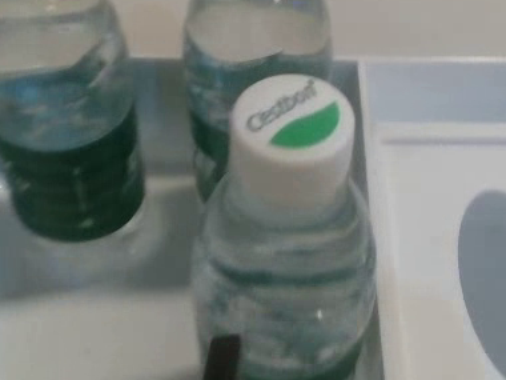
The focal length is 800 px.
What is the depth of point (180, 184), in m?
0.425
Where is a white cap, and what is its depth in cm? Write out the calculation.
Pixel: (290, 120)
Opposite edges: (289, 207), (294, 75)
Apparent size = √((294 - 289)² + (207 - 75)²) = 132 px
Real size ≈ 3.4 cm
Depth = focal length × real size / apparent size = 800 × 3.4 / 132 = 20.6 cm
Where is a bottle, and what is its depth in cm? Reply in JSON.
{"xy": [285, 247], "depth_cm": 22.3}
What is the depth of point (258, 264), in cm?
22.8
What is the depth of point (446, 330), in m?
0.296
